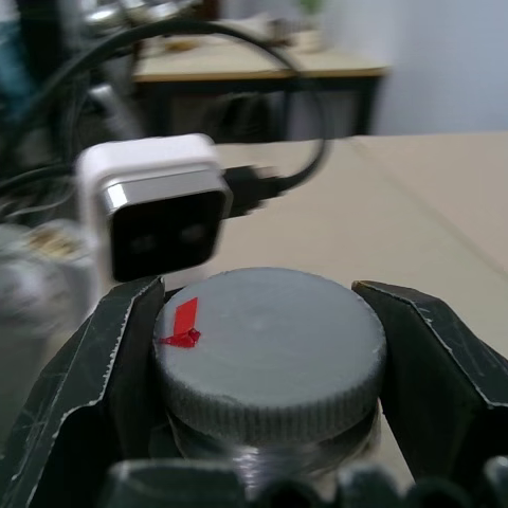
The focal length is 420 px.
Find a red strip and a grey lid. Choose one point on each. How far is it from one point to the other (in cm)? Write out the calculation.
Red strip: pixel (184, 338), depth: about 8.0 cm
Grey lid: pixel (283, 367), depth: about 7.3 cm
Difference in the image plane: about 1.8 cm
Depth difference = 8.0 - 7.3 = 0.7 cm
Total distance = sqrt(difference in the image plane^2 + depth difference^2) = sqrt(1.8^2 + 0.7^2) = 1.9 cm
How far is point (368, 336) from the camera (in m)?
0.08
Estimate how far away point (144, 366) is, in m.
0.08
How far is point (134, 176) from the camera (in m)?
0.12
